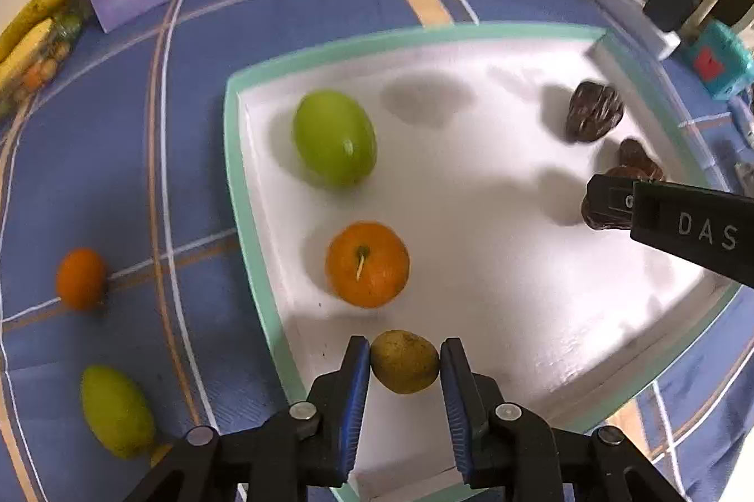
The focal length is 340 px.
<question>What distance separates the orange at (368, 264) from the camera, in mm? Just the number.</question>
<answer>132</answer>
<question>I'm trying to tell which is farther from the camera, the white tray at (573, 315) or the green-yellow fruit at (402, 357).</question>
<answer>white tray</answer>
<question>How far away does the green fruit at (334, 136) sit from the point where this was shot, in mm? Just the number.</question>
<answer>141</answer>
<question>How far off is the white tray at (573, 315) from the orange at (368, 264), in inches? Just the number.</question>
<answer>4.4</answer>
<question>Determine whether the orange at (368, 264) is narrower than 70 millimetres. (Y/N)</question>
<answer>Y.</answer>
